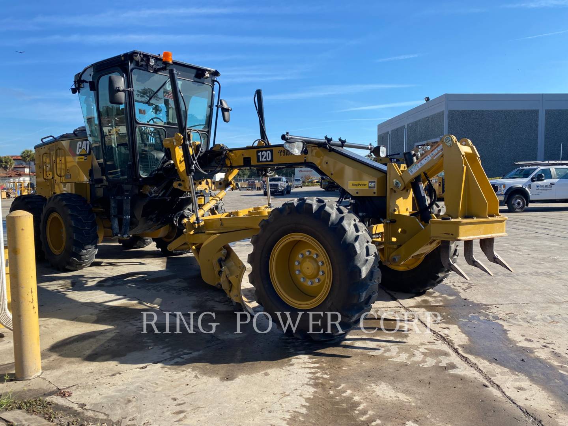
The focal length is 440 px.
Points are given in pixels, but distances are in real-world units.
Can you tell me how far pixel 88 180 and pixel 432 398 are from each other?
7.13 m

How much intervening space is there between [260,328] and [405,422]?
211 cm

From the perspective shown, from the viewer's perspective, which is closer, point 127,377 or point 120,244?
point 127,377

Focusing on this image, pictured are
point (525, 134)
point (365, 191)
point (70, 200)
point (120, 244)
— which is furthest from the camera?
point (525, 134)

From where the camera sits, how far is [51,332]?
4.66 metres

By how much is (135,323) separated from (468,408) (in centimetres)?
348

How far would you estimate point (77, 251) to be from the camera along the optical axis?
721 cm

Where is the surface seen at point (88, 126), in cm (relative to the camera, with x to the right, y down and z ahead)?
(-348, -155, 785)

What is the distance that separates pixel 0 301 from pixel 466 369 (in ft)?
13.3

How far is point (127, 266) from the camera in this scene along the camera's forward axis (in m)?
8.09

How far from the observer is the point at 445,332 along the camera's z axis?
14.8 feet

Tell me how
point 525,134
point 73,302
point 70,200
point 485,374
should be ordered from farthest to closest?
point 525,134
point 70,200
point 73,302
point 485,374

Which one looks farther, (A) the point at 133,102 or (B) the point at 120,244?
(B) the point at 120,244

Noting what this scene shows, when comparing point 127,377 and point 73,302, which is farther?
point 73,302

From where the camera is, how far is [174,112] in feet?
24.1

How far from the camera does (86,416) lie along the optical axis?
118 inches

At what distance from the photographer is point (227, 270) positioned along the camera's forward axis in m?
5.23

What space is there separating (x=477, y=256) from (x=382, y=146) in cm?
420

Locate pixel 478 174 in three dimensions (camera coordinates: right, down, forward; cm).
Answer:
(190, -37, 430)

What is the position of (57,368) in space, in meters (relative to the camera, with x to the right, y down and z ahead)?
(-1.94, 1.33, 3.77)

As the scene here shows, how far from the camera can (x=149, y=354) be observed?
4043 mm

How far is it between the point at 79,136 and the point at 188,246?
139 inches

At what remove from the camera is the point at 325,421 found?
291 cm
